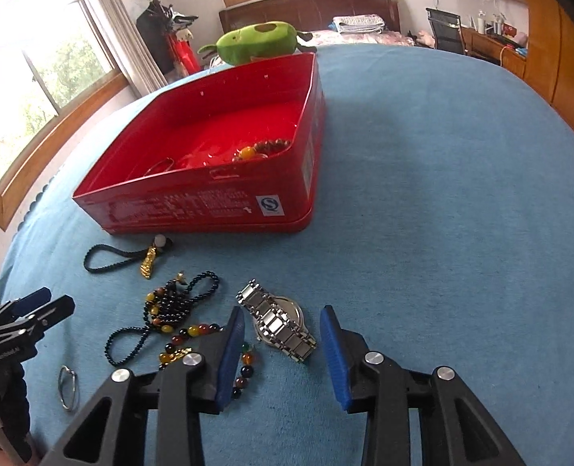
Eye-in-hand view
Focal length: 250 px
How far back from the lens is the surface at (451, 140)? 20.6 centimeters.
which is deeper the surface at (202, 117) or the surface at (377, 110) The surface at (202, 117).
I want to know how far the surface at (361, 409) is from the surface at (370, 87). 37.1 centimeters.
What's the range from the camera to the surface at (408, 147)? 21.0 centimeters.
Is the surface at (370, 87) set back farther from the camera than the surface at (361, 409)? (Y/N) Y.
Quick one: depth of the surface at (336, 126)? 24.9 centimeters.
